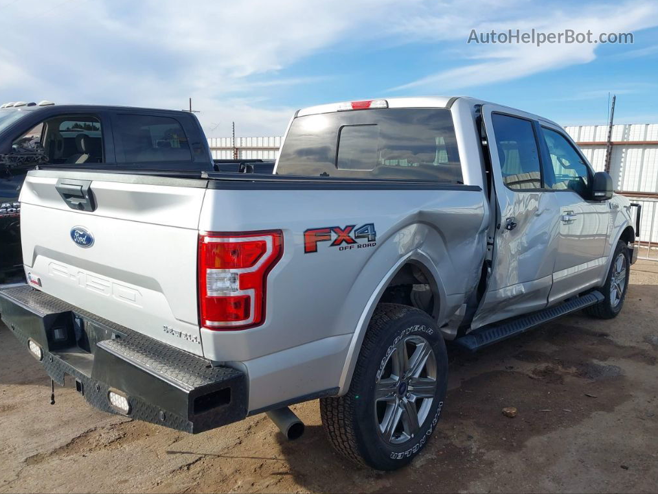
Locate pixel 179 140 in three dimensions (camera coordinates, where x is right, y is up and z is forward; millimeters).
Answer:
(-1767, 1256, 6195)

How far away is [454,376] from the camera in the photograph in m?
4.27

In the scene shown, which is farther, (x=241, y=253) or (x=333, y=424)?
(x=333, y=424)

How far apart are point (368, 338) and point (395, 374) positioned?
0.36 metres

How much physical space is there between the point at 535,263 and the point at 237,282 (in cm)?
285

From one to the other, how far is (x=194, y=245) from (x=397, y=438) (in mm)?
1649

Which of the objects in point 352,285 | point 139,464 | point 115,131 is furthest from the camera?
point 115,131

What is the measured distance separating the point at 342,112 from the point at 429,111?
29.4 inches

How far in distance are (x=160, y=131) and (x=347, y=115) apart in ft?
9.32

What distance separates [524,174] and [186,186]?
9.33ft

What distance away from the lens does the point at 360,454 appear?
8.73 ft

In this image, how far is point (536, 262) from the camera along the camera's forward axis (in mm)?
4091

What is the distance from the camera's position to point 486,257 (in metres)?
3.59

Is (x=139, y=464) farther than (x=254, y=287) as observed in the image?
Yes

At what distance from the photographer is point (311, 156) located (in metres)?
4.27

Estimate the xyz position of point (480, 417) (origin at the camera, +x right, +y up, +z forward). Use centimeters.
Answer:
(104, -116, 360)

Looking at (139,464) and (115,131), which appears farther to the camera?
(115,131)

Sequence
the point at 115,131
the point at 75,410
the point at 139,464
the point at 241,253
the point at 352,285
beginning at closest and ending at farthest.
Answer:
the point at 241,253 < the point at 352,285 < the point at 139,464 < the point at 75,410 < the point at 115,131

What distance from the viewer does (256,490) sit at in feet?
8.93

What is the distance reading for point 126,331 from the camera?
2472mm

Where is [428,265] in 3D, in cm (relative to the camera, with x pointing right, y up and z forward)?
(58, -11, 306)

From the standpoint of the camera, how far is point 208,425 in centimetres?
203

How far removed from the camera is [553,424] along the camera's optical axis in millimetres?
3530
